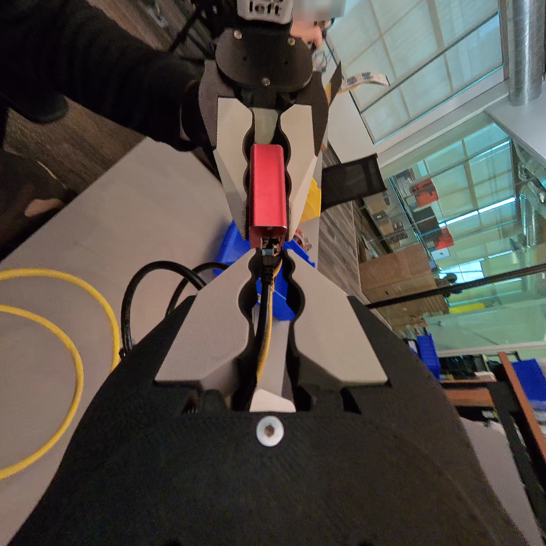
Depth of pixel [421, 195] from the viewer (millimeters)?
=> ~4888 millimeters
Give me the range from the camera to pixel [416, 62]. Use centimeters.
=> ~377.8 centimeters
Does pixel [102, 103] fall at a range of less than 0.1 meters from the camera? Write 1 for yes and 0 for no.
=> 0
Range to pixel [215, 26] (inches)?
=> ~64.7 inches
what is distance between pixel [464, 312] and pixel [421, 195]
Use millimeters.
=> ~2513 millimeters
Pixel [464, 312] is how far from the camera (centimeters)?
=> ~426.6 centimeters
